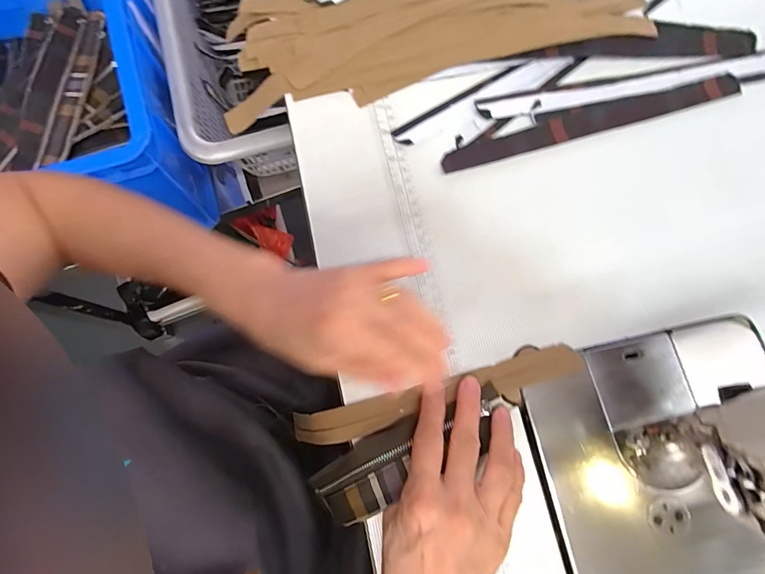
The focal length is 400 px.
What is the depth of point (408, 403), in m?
0.28
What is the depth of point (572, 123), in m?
0.33
